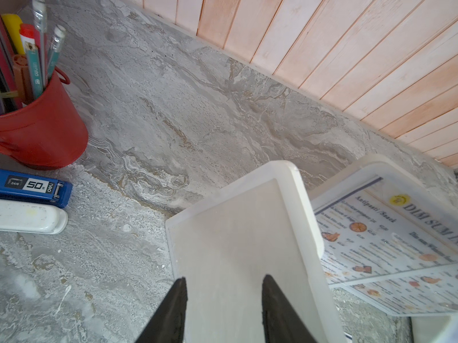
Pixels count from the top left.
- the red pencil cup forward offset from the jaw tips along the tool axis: 13.2 cm
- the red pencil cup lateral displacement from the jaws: 18.7 cm left
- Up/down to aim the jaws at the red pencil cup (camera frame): Up
